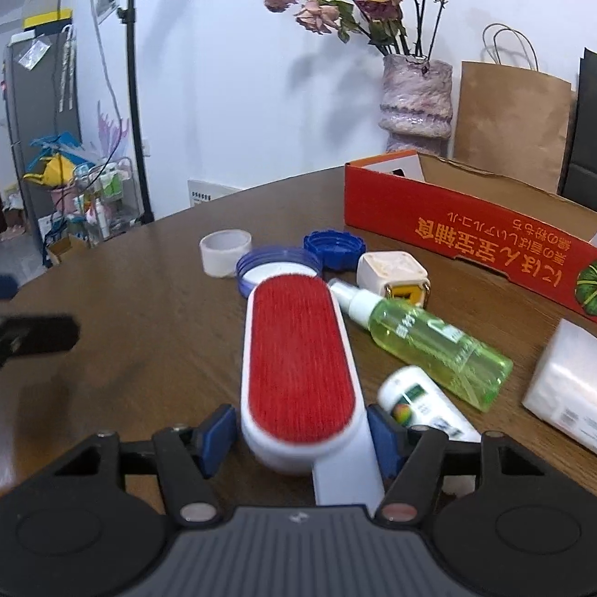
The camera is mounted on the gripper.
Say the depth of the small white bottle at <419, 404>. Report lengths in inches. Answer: 5.5 in or so.
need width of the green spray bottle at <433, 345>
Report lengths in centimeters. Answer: The green spray bottle at <433, 345>: about 3.1 cm.
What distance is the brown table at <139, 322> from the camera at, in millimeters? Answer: Roughly 233 mm from the viewpoint.
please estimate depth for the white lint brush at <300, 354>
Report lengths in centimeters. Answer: Roughly 14.8 cm from the viewpoint.
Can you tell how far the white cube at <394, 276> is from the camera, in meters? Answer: Close to 0.219 m.
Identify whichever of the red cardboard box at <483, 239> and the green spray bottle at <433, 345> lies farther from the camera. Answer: the red cardboard box
